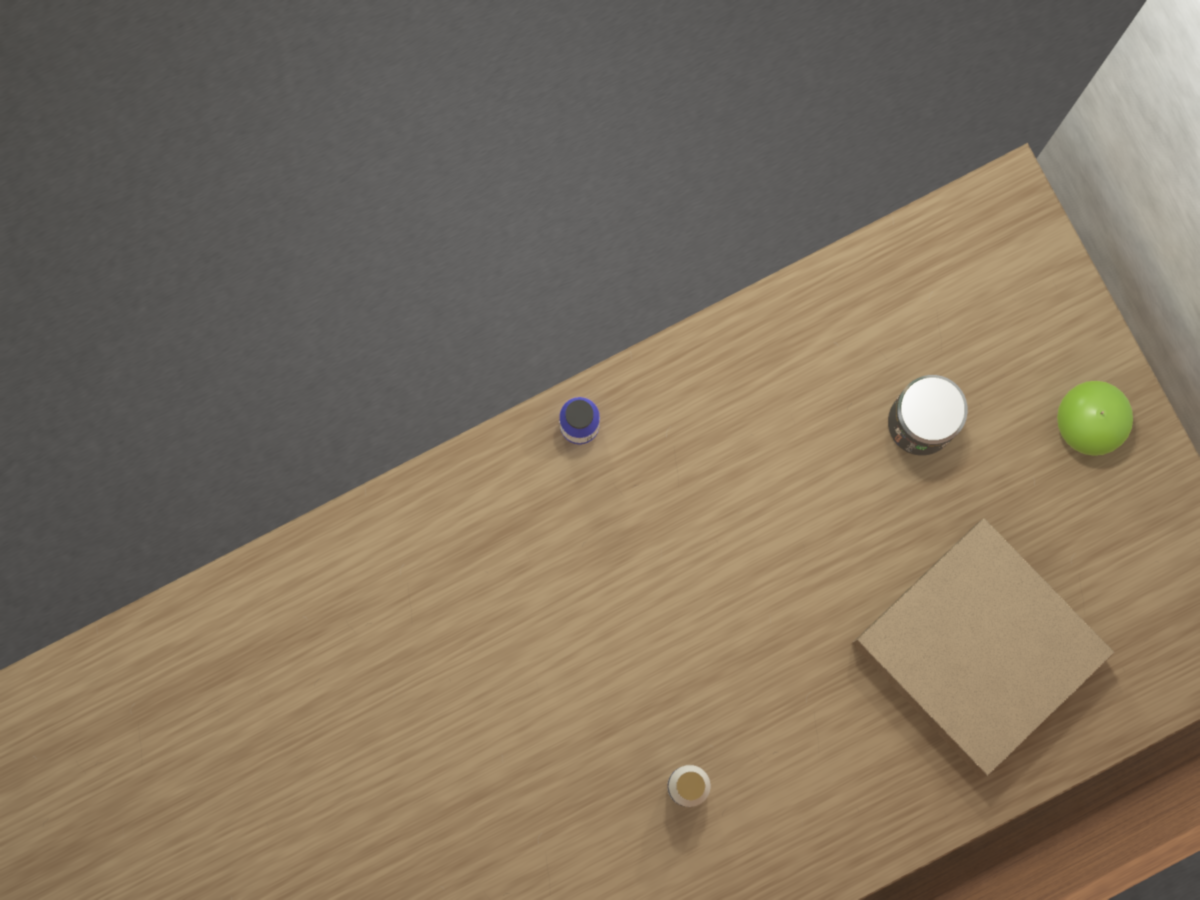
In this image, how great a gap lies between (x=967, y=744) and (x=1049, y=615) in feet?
0.535

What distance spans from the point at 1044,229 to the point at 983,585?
1.357ft

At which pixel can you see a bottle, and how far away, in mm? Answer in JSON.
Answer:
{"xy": [688, 786], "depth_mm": 2942}

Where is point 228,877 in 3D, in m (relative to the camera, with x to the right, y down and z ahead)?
(-0.399, 0.459, 3.038)

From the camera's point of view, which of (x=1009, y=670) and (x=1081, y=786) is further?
(x=1081, y=786)

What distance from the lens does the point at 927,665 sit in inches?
118.12

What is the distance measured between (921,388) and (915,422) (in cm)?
3.7

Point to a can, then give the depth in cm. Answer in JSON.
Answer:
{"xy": [927, 415], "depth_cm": 299.1}

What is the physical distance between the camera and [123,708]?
3060mm

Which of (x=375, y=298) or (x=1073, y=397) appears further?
(x=375, y=298)

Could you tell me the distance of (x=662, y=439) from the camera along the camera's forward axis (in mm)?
3098

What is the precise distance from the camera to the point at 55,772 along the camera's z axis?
3.051 meters

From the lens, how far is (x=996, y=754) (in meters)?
2.989

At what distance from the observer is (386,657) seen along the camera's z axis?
306.7cm

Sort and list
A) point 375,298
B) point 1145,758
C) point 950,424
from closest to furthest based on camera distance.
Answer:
point 950,424, point 1145,758, point 375,298

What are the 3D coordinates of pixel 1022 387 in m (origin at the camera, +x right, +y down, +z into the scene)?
(0.464, -0.069, 3.106)

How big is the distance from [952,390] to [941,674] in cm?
30.1

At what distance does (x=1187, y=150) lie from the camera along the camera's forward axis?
281.6 cm

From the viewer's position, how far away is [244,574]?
307.8 cm
